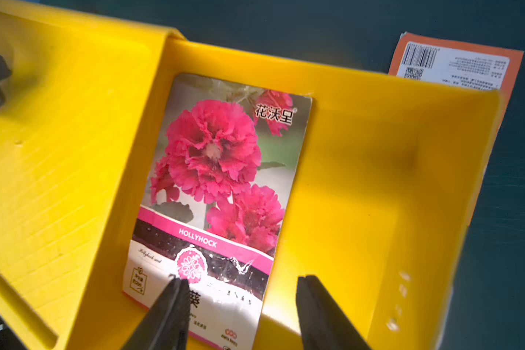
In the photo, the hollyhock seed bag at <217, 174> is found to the left of the gripper.
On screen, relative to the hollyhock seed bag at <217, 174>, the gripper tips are lower.
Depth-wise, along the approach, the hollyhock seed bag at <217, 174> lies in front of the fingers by 8.7 cm.
